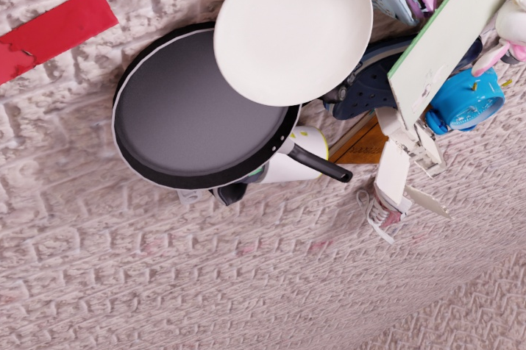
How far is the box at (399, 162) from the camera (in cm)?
100.7
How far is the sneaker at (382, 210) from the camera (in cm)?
137.6
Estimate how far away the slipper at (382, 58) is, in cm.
95.2
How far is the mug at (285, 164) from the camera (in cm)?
100.3
